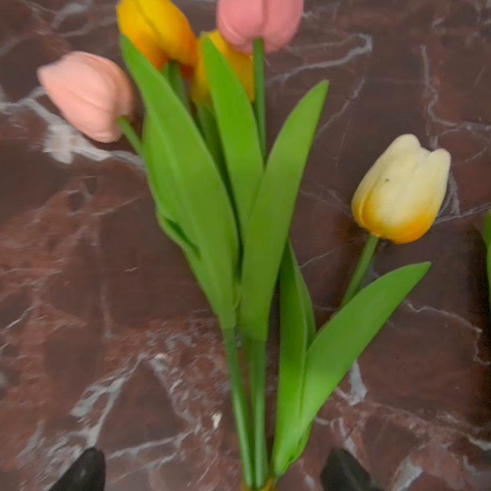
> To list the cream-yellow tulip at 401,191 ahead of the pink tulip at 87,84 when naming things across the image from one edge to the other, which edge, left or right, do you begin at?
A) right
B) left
A) right
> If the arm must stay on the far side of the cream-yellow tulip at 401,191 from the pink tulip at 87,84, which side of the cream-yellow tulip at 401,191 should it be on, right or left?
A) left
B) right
B) right
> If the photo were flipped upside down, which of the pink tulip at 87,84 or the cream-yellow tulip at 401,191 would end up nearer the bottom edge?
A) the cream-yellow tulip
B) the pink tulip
B) the pink tulip
